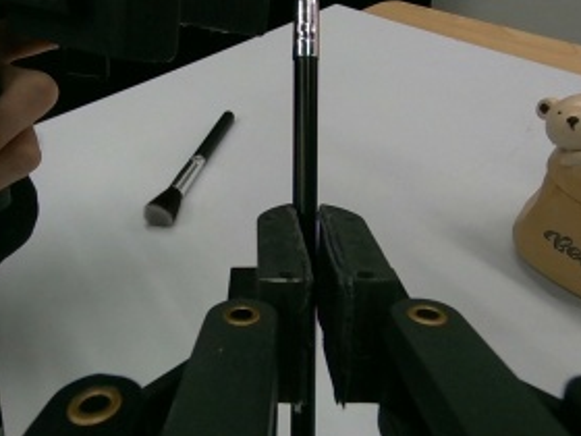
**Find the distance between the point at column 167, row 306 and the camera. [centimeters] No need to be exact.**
About 27 cm from the camera.

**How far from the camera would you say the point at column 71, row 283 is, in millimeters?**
298 mm or so.

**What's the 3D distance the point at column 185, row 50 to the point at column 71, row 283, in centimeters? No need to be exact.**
I get 104 cm.

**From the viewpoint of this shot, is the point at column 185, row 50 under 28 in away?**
No.

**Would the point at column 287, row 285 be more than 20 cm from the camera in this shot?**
No.

